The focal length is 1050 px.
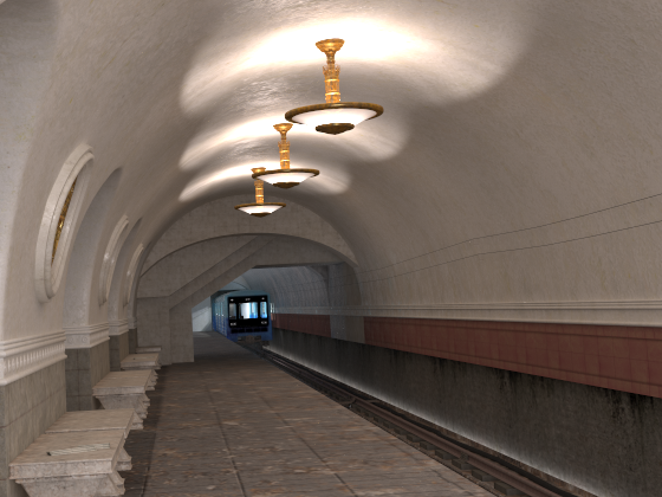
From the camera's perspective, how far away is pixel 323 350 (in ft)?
113

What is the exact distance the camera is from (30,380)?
7118 mm

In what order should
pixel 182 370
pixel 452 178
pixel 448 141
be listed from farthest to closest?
pixel 182 370 > pixel 452 178 > pixel 448 141

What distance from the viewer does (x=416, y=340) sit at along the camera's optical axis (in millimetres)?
20438

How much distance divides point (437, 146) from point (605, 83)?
4.90m

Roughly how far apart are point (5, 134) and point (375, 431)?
20.6 feet

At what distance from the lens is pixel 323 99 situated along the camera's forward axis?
45.0 feet

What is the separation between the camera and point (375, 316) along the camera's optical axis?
24.4m

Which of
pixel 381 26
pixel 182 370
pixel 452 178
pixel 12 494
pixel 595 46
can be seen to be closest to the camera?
pixel 12 494

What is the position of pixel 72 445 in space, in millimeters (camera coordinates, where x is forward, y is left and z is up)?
(6841, 1702, -1299)

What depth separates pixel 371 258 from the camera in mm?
23388

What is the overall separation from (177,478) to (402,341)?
1350 cm

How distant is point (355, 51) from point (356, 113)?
1070 mm

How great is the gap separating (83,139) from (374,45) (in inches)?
165

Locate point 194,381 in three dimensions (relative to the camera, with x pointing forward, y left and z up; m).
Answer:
(19.63, 2.57, -2.50)

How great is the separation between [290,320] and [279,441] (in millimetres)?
32497

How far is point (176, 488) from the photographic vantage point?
26.4ft

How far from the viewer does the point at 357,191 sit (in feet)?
65.1

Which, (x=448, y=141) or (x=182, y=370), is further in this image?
(x=182, y=370)

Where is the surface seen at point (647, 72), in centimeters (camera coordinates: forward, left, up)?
(861, -253, 141)

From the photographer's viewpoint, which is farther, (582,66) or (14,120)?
(582,66)

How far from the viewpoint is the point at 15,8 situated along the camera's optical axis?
16.2 ft

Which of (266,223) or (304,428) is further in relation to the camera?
(266,223)
